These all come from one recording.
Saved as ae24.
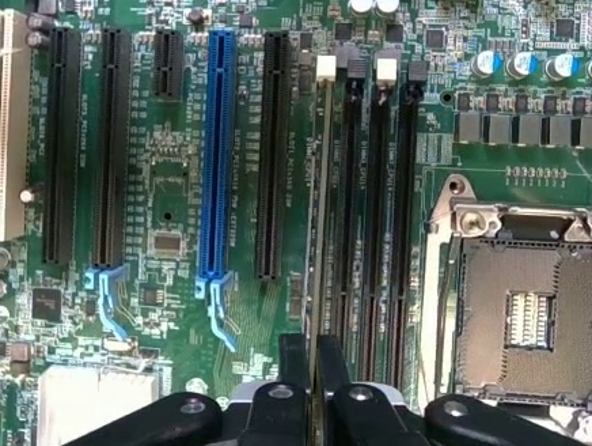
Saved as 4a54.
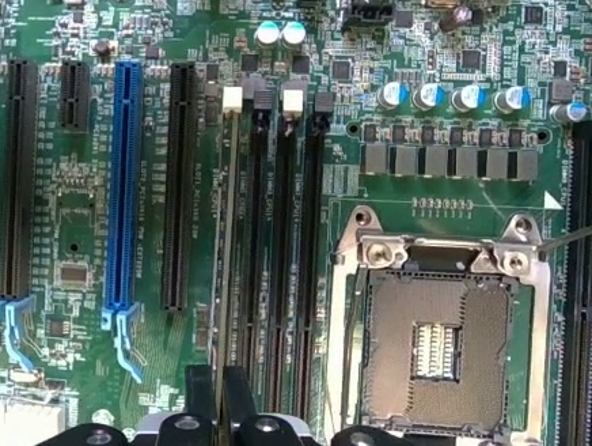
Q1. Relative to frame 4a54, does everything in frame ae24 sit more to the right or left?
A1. right

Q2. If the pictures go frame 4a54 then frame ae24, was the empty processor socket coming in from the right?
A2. no

